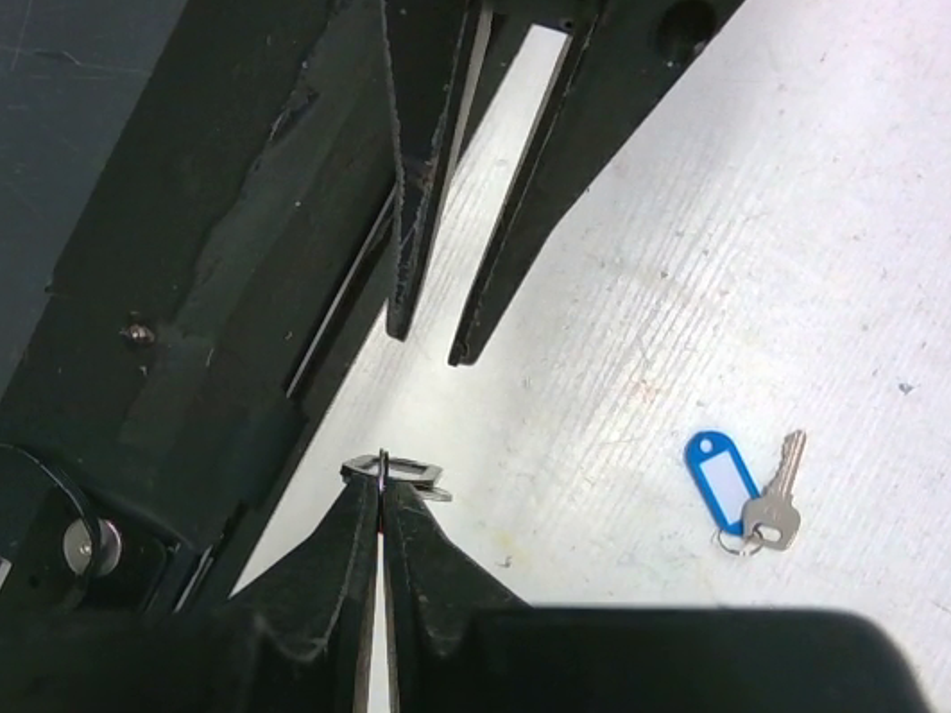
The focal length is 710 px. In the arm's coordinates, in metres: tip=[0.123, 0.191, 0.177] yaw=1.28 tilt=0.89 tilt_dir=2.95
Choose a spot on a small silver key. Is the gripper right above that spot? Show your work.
Small silver key: pixel (769, 515)
Spot straight below the gripper: (431, 460)
Error right in the image ≈ 0.148 m
Error up in the image ≈ -0.021 m
Image right, in the arm's axes = (cos(yaw), sin(yaw)) = (cos(1.28), sin(1.28)) = (0.287, 0.958)
Image up, in the arm's axes = (-sin(yaw), cos(yaw)) = (-0.958, 0.287)
Move = error right × image right + error up × image up = 0.148 × (0.287, 0.958) + (-0.021) × (-0.958, 0.287) = (0.063, 0.136) m
Target = tip + move = (0.123, 0.191) + (0.063, 0.136) = (0.186, 0.327) m
Distance to move = √(0.063² + 0.136²) = 0.150 m
Lined up (within 0.02 m)? 0.150 ≥ 0.02, so no
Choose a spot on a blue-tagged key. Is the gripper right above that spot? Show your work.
Blue-tagged key: pixel (713, 459)
Spot straight below the gripper: (431, 460)
Error right in the image ≈ 0.125 m
Error up in the image ≈ 0.002 m
Image right, in the arm's axes = (cos(yaw), sin(yaw)) = (cos(1.28), sin(1.28)) = (0.287, 0.958)
Image up, in the arm's axes = (-sin(yaw), cos(yaw)) = (-0.958, 0.287)
Move = error right × image right + error up × image up = 0.125 × (0.287, 0.958) + 0.002 × (-0.958, 0.287) = (0.034, 0.120) m
Target = tip + move = (0.123, 0.191) + (0.034, 0.120) = (0.157, 0.311) m
Distance to move = √(0.034² + 0.120²) = 0.125 m
Lined up (within 0.02 m)? 0.125 ≥ 0.02, so no
